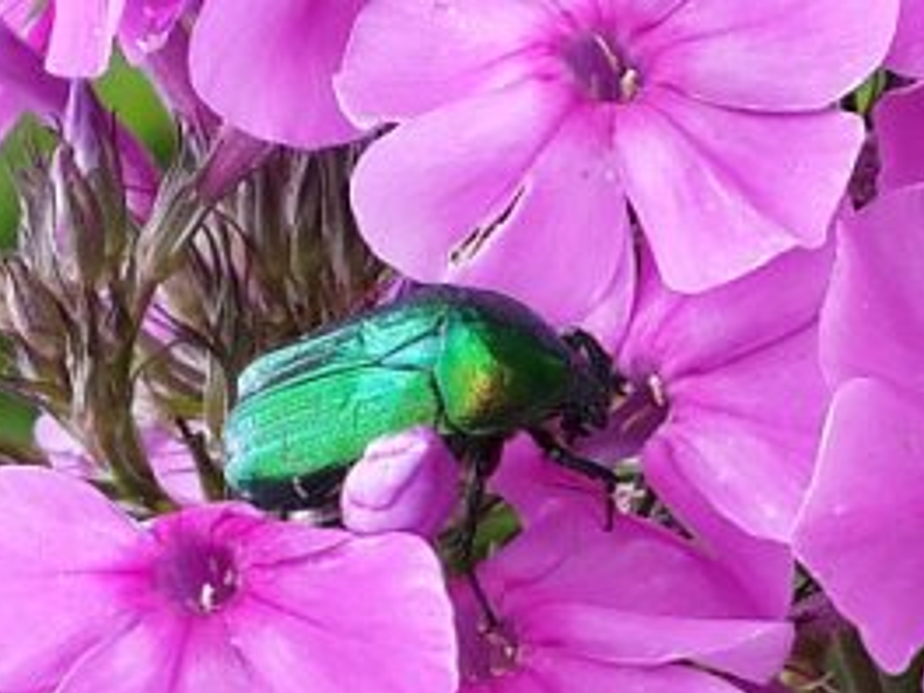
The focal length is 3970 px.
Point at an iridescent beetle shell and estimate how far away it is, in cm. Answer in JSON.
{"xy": [404, 390], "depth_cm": 18.1}
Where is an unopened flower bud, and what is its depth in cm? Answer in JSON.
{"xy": [400, 484], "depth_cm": 17.6}
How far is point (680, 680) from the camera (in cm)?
18.2
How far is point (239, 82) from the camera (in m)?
0.190
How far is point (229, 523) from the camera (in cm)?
18.2
